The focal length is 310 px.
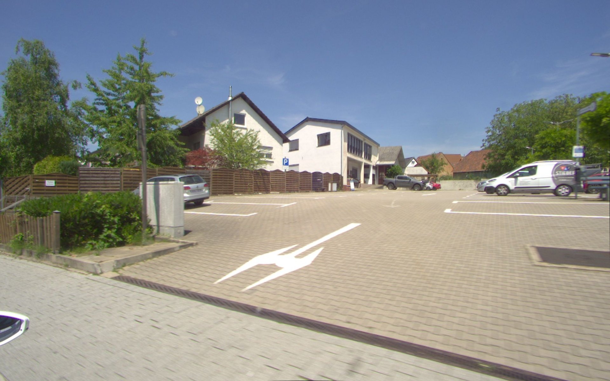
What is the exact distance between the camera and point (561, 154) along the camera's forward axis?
72.2 ft

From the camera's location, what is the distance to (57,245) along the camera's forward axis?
6343mm

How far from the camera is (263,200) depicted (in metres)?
15.0

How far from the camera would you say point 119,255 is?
6.13 metres

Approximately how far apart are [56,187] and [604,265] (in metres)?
19.3

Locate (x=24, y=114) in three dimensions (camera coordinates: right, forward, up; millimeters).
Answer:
(-16726, 18568, 4681)

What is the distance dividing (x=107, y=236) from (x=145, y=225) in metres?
0.90

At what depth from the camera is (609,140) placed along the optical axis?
37.6 feet

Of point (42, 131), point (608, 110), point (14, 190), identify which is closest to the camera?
point (608, 110)

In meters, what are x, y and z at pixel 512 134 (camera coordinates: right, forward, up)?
(36.13, 54.48, 10.38)

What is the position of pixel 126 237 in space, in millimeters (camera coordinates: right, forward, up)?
(-4328, 7545, -971)

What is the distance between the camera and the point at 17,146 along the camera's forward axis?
65.7 ft

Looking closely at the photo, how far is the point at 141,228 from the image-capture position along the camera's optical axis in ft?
25.5

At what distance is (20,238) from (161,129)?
1926cm

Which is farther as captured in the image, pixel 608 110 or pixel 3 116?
pixel 3 116

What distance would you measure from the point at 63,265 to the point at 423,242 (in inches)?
277

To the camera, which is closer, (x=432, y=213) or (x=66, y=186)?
(x=432, y=213)

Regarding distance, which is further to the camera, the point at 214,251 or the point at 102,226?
the point at 102,226

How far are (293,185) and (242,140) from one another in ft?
19.7

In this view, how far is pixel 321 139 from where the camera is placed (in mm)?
38168

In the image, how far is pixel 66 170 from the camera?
16.4 m

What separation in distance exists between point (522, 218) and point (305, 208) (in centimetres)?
666

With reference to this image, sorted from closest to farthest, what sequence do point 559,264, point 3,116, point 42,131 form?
point 559,264
point 3,116
point 42,131
